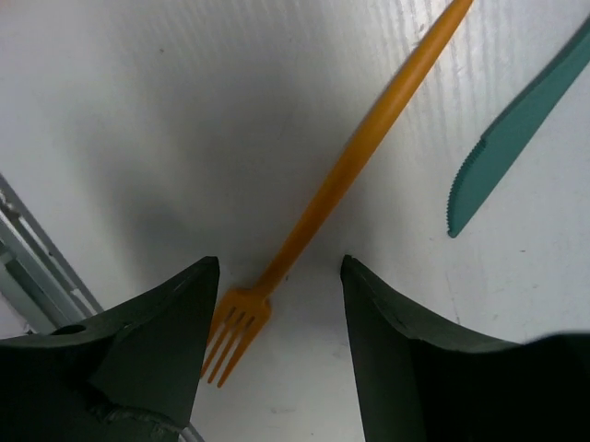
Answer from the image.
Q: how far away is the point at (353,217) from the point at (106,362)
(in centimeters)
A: It's about 9.8 cm.
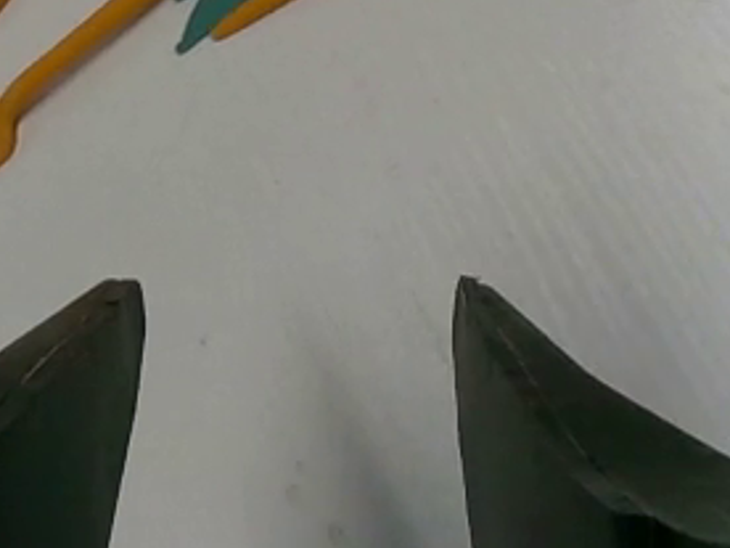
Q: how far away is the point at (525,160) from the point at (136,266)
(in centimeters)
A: It's about 12.0 cm.
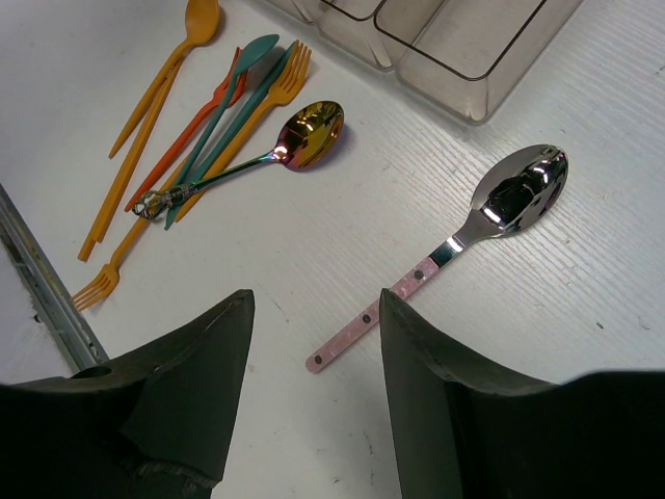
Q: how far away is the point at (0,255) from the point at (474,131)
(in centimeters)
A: It's about 48.1 cm.
